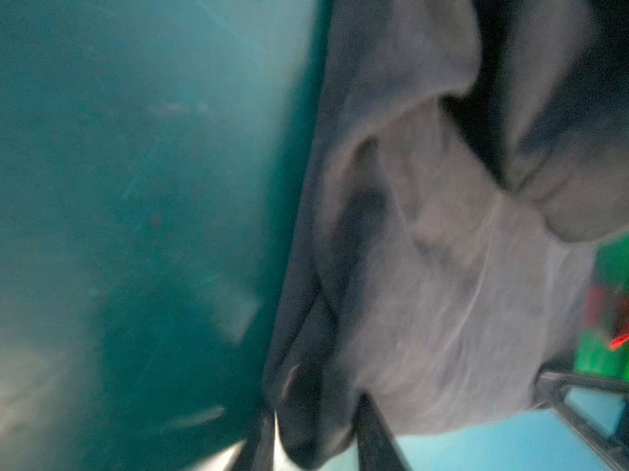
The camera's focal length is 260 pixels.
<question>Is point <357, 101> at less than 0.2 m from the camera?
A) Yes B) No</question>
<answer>A</answer>
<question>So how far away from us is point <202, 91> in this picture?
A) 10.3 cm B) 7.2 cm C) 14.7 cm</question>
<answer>B</answer>
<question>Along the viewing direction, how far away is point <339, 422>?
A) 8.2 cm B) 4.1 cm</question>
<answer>A</answer>
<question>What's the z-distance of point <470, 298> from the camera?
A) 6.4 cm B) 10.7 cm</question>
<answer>B</answer>
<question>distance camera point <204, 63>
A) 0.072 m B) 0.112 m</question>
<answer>A</answer>
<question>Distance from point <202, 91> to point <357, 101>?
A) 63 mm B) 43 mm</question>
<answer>B</answer>
